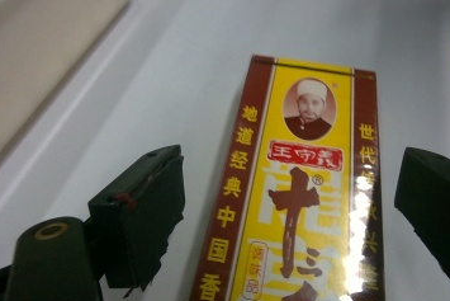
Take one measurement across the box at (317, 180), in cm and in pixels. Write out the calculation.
Actual span: about 5.7 cm
Edge pixels: (221, 179), (378, 181)
Span in pixels = sqrt((378 - 221)^2 + (181 - 179)^2) = 157 px
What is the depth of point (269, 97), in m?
0.117
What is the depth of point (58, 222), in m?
0.065
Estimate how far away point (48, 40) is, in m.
0.125
